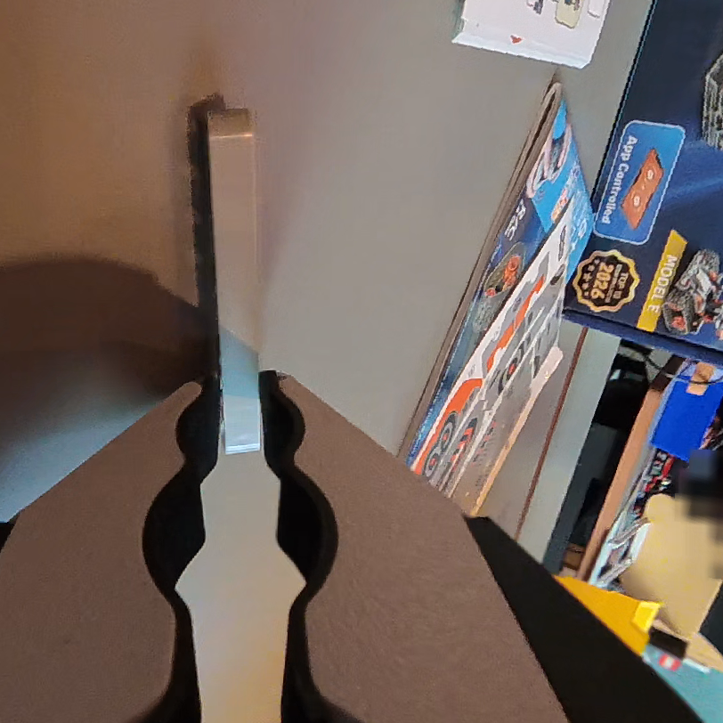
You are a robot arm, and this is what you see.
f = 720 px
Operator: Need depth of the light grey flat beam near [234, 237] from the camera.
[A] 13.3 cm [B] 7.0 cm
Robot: A
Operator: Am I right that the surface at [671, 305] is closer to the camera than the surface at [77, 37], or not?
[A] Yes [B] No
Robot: B
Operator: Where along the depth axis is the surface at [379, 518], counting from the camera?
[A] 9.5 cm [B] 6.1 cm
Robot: A
